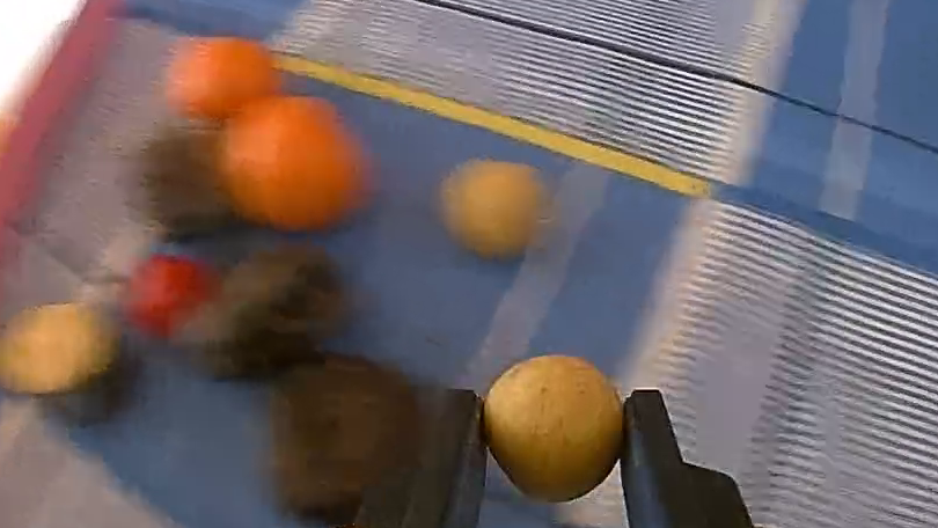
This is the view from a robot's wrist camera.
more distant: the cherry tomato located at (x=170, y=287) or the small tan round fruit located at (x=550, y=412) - the cherry tomato
